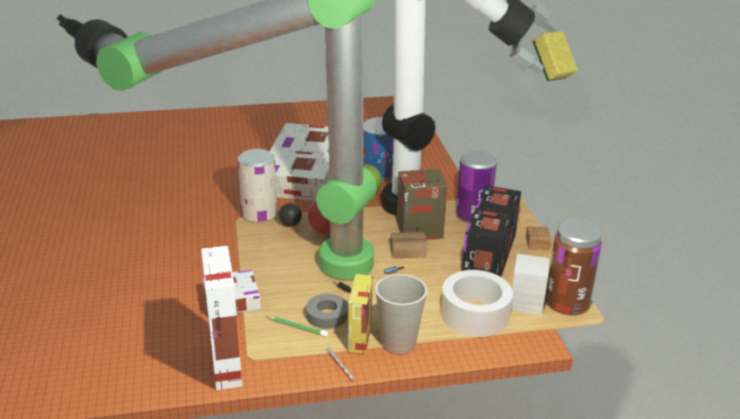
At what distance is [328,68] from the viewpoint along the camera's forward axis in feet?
3.93

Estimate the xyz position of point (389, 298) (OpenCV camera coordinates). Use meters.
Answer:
(0.029, 0.131, 1.211)

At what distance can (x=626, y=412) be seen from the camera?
85.18 inches

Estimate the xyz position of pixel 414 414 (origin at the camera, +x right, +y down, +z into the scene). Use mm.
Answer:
(115, 535, 2144)

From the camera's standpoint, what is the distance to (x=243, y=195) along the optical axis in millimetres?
1480

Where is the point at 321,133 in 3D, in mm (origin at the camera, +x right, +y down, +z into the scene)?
(-102, -158, 1721)

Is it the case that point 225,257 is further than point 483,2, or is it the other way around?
point 483,2

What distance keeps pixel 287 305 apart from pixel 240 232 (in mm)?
236

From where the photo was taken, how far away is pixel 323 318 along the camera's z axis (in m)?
1.24

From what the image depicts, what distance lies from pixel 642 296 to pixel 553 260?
4.853 feet

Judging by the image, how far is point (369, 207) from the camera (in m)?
1.56

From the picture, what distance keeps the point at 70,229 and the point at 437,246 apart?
2.168 ft

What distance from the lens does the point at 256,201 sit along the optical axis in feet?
4.84

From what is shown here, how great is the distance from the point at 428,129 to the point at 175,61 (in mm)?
463

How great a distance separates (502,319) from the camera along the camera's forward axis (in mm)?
1235

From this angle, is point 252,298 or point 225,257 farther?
point 252,298

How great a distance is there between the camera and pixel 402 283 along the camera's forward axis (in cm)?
120.6

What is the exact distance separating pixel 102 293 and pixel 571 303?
0.74 meters

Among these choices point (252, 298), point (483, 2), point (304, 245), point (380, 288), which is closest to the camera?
point (380, 288)

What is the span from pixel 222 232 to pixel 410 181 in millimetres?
351

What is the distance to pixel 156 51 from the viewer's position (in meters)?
1.23

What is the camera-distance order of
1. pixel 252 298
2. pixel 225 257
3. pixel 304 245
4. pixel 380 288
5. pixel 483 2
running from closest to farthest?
pixel 225 257, pixel 380 288, pixel 252 298, pixel 304 245, pixel 483 2
